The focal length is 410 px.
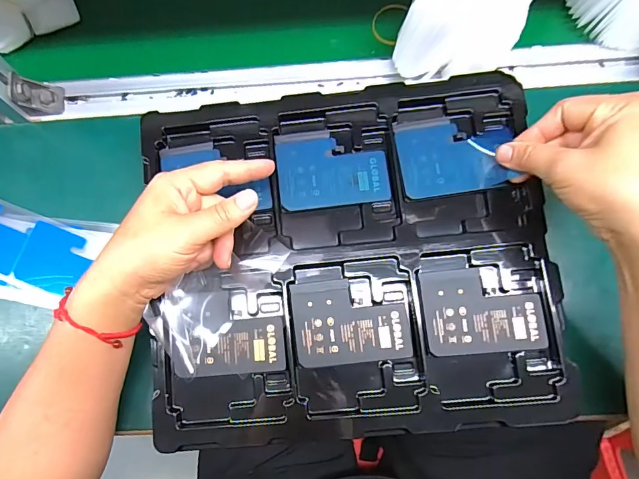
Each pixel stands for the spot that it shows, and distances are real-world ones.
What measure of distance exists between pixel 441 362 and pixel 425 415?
4.2 centimetres

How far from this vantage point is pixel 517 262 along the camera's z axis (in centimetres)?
34.8

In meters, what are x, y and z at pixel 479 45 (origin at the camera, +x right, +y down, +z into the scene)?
(0.136, -0.168, 0.401)

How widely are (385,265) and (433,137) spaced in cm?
11.7

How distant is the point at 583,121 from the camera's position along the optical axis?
0.314 metres

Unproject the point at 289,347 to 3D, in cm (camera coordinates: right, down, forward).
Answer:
(-2.5, 8.6, 31.7)

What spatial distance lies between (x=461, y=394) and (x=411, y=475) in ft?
0.653

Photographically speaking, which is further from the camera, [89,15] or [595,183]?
[89,15]

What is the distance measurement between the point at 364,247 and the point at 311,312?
6.8cm

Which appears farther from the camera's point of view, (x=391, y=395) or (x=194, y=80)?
(x=194, y=80)

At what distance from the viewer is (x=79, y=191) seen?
1.222 ft

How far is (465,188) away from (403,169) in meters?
0.051

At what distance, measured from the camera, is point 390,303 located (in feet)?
1.102

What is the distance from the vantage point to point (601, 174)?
0.292 metres

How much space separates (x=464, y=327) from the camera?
13.10 inches

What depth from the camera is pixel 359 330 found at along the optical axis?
1.070 ft

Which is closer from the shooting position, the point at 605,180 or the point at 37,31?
the point at 605,180

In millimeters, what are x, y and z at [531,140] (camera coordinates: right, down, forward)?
(155, -72, 340)

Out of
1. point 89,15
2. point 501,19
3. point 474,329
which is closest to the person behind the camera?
point 474,329

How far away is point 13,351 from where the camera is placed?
334 mm

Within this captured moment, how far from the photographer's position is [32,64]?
1.362ft

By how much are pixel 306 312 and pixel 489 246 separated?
6.04 inches

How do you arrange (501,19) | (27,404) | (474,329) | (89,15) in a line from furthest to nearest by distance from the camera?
(89,15) → (501,19) → (474,329) → (27,404)
